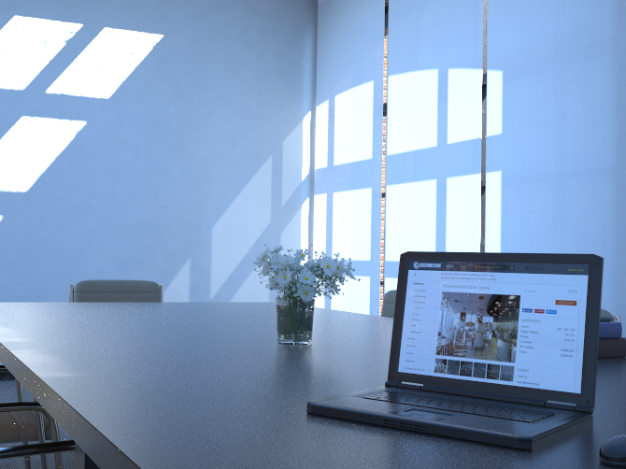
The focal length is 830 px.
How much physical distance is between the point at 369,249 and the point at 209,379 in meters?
5.38

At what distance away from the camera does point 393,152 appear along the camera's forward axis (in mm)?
6795

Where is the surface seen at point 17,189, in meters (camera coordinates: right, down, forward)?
(-2.49, -0.38, 6.83)

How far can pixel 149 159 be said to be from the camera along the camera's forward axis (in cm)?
737

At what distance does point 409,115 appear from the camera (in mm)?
6609

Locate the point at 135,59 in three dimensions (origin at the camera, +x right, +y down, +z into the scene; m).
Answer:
(-1.59, -1.57, 7.33)

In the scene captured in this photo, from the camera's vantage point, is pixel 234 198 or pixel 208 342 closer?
pixel 208 342

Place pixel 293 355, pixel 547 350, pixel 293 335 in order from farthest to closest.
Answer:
1. pixel 293 335
2. pixel 293 355
3. pixel 547 350

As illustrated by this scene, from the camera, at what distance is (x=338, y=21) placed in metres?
7.69

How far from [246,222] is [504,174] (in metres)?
2.92

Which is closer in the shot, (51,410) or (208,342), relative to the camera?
(51,410)

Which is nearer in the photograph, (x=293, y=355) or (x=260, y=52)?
(x=293, y=355)

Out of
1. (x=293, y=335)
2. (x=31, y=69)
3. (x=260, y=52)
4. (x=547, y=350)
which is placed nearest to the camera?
(x=547, y=350)

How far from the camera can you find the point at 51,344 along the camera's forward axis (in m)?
2.34

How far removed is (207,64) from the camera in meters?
7.64

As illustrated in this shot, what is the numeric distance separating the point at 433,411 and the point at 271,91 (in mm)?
6808

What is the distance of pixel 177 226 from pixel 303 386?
5.92 m

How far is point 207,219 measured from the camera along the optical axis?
7621 mm

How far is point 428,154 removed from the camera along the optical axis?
6369 millimetres

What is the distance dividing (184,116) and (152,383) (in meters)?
6.07

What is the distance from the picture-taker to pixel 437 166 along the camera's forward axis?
626 cm

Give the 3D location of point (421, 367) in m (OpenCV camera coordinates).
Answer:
(0.21, 0.25, 1.59)

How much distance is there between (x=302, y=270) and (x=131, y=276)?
5.08 m
